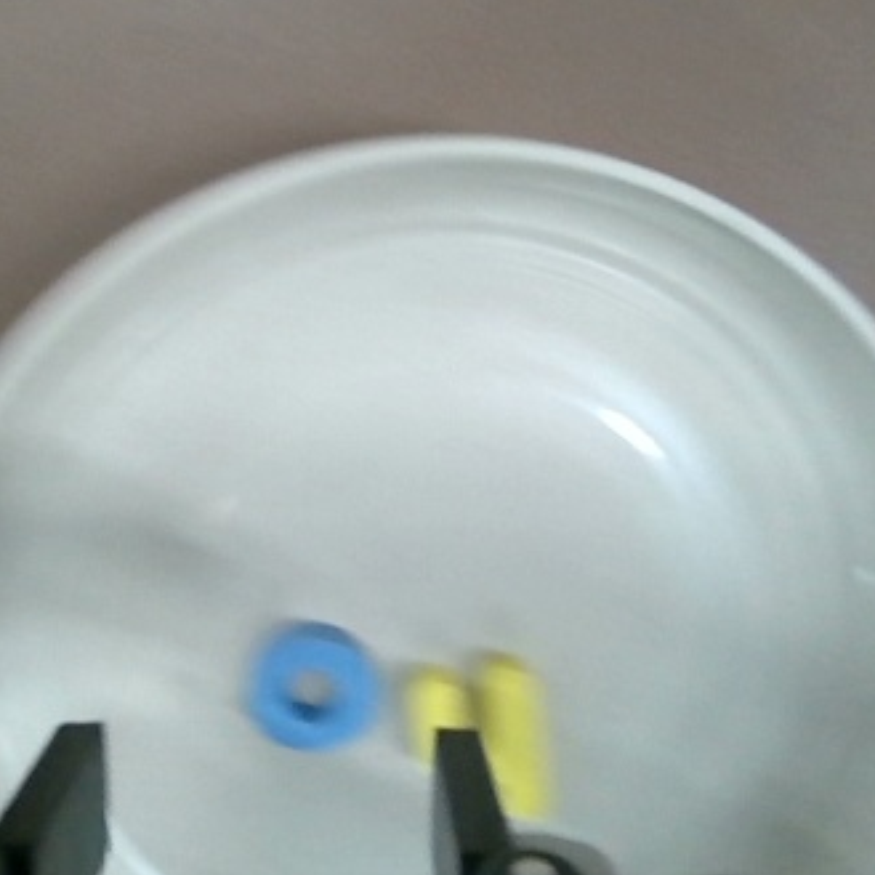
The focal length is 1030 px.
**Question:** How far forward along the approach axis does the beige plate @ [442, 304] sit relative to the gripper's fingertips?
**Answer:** Approximately 3.5 cm.

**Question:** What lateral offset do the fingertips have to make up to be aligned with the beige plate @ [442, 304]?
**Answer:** 3.0 cm to the right, approximately.

